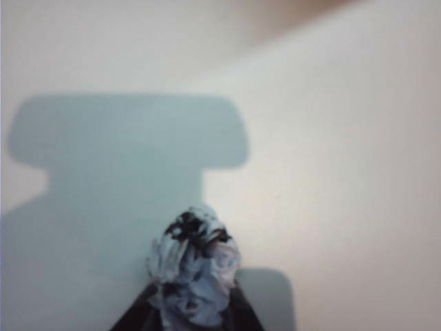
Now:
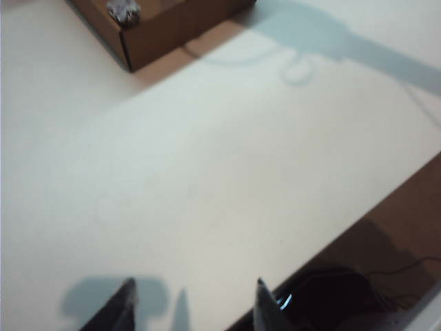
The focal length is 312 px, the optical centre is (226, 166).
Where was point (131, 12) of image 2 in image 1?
out of view
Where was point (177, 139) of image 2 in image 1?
[386, 206]
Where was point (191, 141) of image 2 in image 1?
[428, 218]
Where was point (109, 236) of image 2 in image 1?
out of view
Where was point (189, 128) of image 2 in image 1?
[428, 174]
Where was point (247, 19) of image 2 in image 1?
out of view
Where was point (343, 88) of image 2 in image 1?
out of view
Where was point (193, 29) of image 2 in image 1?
out of view
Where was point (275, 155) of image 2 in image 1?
out of view
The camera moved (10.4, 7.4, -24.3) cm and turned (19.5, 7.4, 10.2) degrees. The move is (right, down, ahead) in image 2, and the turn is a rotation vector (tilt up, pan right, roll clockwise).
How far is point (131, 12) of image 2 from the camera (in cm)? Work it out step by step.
Same point in image 1: out of view, so can't triangulate
Depth ≈ 38.9 cm
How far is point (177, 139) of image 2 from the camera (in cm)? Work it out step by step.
Same point in image 1: (386, 206)
Lens distortion: small
With the camera's turn undone = (386, 206) rotated by (-19.5, -7.4, -10.2) degrees = (364, 289)
Disparity in x = 364 - 177 = 187 px
Pixels from centre = 364 - 226 = 138 px
Depth = (focal length × move right - pixels from centre × move ahead) / disparity = (312 × 10.4 - 138 × (-24.3)) / 187 = (3244.8 - (-3353.4)) / 187 = 6598.2 / 187 = 35.3 cm
